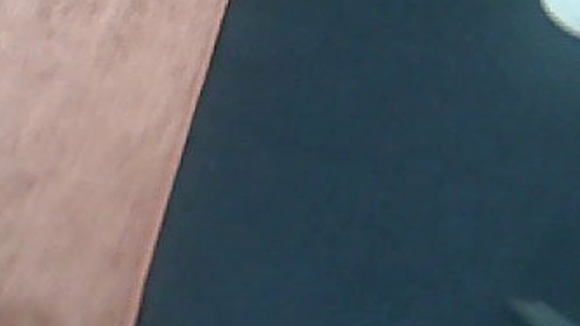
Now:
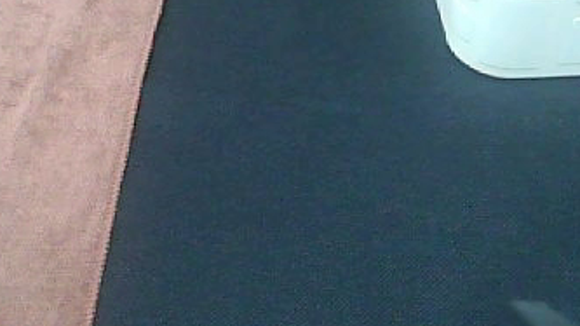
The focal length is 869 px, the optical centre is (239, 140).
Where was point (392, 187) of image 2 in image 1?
[469, 135]
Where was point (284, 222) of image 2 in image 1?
[357, 156]
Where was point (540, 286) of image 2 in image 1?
out of view
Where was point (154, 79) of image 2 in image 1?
[240, 0]
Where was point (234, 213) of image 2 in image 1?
[307, 141]
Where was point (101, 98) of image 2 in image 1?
[187, 13]
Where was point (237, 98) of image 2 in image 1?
[322, 28]
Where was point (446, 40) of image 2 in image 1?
out of view
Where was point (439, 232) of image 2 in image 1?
[511, 185]
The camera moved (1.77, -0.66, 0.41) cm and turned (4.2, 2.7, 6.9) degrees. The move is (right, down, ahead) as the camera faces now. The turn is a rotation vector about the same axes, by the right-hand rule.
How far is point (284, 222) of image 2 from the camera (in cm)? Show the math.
In image 1: (357, 156)
Lens distortion: small
Without the rotation = (357, 156) rotated by (-4.2, -2.7, -6.9) degrees = (321, 208)
Shift in x = 321 - 284 = 37 px
Pixels from centre = 321 - 239 = 82 px
Depth = (focal length · move right - pixels from centre · move ahead) / shift = (869 · 1.77 - 82 · 0.41) / 37 = (1538.13 - 33.62) / 37 = 1504.51 / 37 = 40.7 cm
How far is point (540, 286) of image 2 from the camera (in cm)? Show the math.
In image 1: out of view, so can't triangulate
Depth ≈ 39.1 cm
